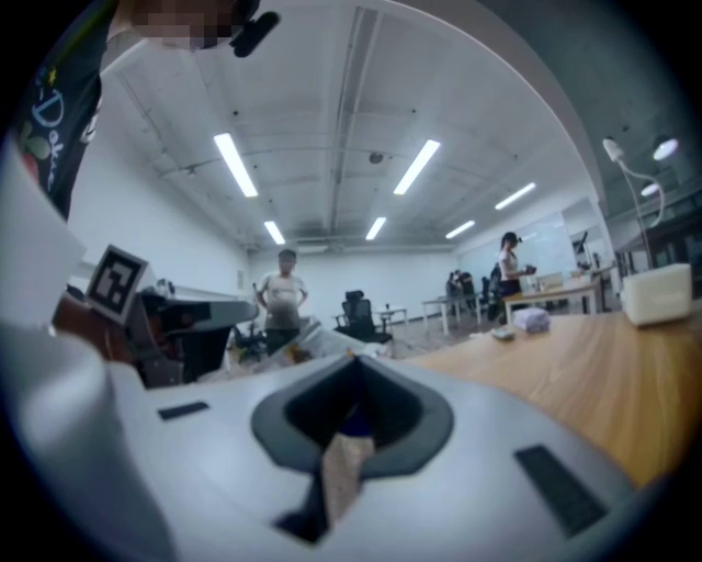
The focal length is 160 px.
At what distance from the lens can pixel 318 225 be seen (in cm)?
494.4

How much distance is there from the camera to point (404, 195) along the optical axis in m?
4.18

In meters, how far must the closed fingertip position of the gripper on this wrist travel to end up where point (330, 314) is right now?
5.25

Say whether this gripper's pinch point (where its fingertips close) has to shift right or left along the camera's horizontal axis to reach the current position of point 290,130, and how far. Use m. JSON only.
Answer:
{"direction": "left", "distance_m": 0.978}

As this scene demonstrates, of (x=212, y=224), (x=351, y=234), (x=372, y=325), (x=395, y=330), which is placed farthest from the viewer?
(x=351, y=234)

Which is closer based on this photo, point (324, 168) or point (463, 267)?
point (324, 168)

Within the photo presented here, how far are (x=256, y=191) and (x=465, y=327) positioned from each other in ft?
16.46

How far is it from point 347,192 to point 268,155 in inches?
79.87

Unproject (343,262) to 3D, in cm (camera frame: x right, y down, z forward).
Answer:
(-44.7, -42.5, 564.1)

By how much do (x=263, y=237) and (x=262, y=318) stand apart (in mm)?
2592

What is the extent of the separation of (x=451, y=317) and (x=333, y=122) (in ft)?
19.25

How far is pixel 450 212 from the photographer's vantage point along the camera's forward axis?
520.2 centimetres

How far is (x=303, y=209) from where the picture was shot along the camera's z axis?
397.4cm

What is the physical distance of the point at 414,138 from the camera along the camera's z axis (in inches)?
93.56

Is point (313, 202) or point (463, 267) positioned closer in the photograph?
point (313, 202)

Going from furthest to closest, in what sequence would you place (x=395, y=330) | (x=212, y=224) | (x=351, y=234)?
(x=351, y=234) > (x=395, y=330) > (x=212, y=224)

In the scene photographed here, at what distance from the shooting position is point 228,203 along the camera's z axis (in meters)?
2.90

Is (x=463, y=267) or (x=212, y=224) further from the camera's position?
(x=463, y=267)

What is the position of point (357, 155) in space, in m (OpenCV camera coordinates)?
(0.003, -2.261, 2.701)

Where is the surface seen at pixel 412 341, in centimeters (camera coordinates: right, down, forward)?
(115.6, 137.8, 315.2)

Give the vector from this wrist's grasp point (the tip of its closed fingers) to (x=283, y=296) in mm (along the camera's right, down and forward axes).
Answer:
(-780, 181, 1562)

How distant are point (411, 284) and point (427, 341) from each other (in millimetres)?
3107

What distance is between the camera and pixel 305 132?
1.94 m

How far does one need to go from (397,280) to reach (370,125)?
15.396 ft

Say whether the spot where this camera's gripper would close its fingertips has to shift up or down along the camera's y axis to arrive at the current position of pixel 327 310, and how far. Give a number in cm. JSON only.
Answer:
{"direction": "down", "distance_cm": 107.0}

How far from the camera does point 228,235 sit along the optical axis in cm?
377.9

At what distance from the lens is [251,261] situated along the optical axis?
5.13 meters
